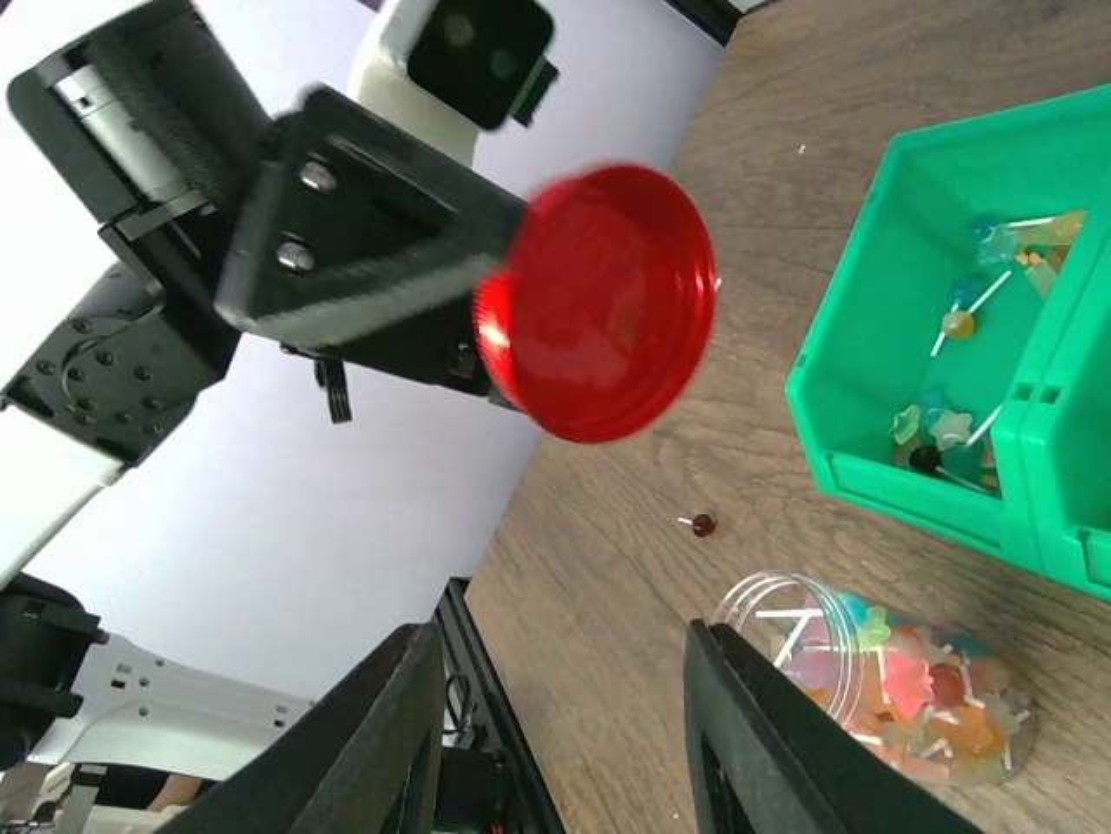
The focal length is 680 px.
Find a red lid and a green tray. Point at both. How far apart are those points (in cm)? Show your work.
Red lid: pixel (596, 317), depth ≈ 17.0 cm
Green tray: pixel (1035, 160), depth ≈ 29.6 cm
Gap in the image plane ≈ 22.1 cm
Depth gap = 29.6 - 17.0 = 12.6 cm
Straight-line distance = √(gap in the image plane² + depth gap²) = √(22.1² + 12.6²) = 25.4 cm
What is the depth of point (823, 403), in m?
0.343
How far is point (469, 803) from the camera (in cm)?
53.5
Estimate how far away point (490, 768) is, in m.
0.560
